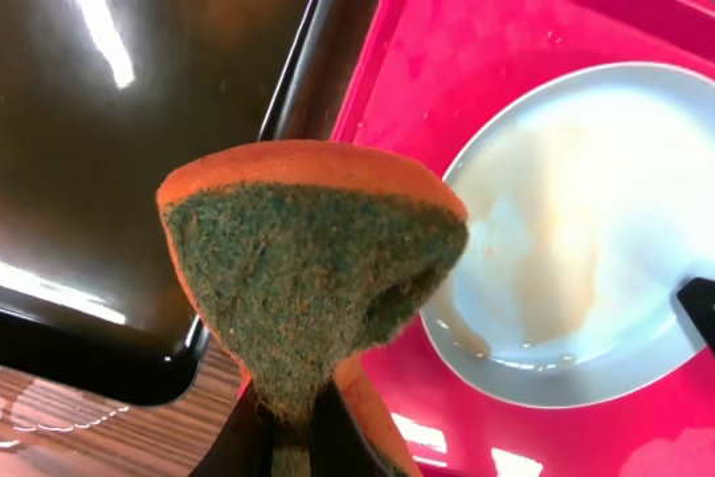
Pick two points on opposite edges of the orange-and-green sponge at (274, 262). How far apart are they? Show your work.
Physical span: about 4.7 cm
Edge pixels: (210, 327), (385, 152)
Apparent span = sqrt((385 - 210)^2 + (327 - 152)^2) = 247 px
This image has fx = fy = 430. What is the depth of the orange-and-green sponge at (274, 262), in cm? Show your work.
Depth = focal length * physical span / apparent span = 430 * 4.7 / 247 = 8.2 cm
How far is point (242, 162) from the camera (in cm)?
8.0
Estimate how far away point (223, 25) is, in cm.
20.0
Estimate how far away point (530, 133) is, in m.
0.220
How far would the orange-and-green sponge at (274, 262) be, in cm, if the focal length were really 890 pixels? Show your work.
Depth = focal length * physical span / apparent span = 890 * 4.7 / 247 = 16.9 cm
